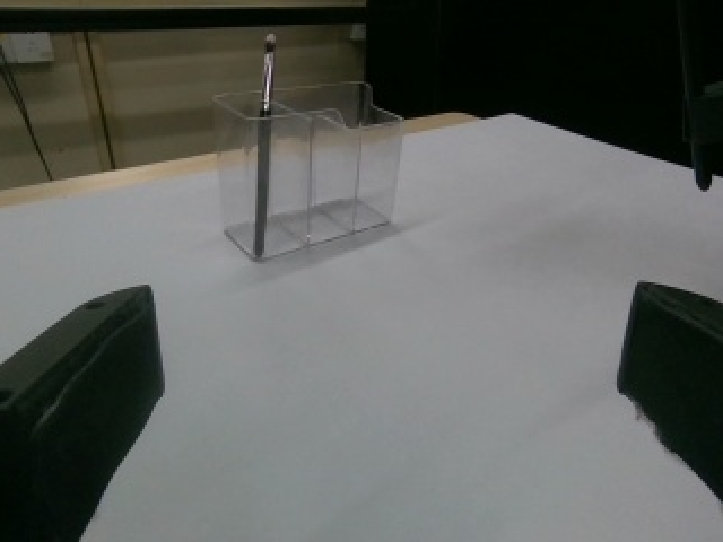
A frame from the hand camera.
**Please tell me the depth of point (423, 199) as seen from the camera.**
45.1 cm

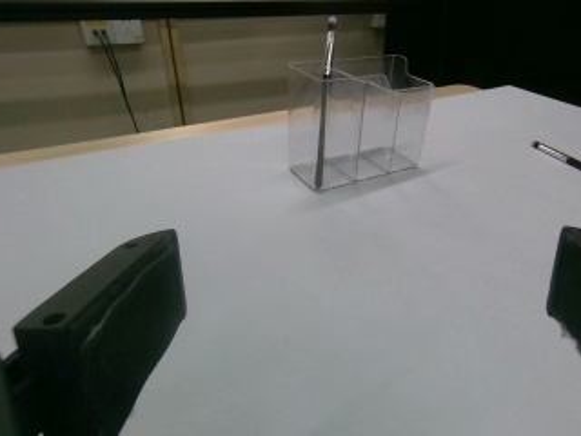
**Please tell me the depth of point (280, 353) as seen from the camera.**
21.5 cm

